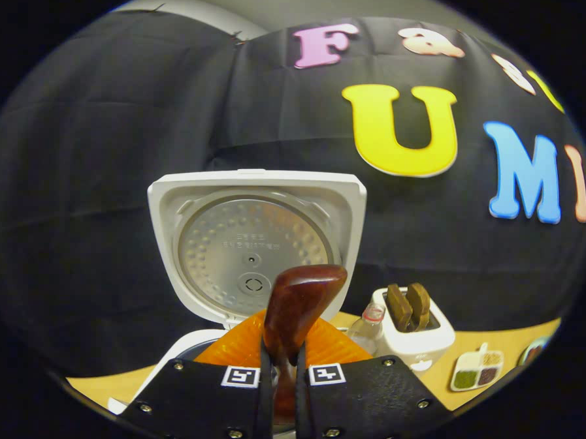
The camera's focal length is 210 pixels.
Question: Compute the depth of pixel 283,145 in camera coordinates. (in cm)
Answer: 59.7 centimetres

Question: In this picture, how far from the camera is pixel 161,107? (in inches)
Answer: 24.3 inches

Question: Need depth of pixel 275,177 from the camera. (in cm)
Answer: 17.1 centimetres

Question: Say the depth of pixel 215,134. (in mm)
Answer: 657 millimetres

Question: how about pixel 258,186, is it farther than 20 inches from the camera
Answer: no

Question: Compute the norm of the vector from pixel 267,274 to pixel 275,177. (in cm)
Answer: 11.3 centimetres

